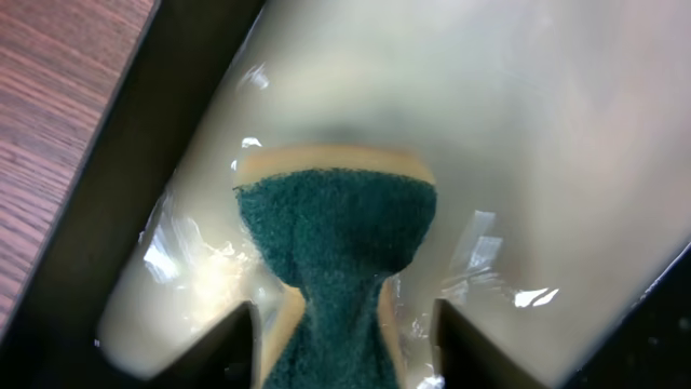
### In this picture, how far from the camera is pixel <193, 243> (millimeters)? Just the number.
120

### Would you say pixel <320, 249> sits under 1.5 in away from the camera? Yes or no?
No.

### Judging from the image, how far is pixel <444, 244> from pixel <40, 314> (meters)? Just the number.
0.121

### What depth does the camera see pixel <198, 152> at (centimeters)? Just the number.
11.3

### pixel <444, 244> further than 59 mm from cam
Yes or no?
Yes.

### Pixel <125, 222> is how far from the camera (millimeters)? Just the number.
102

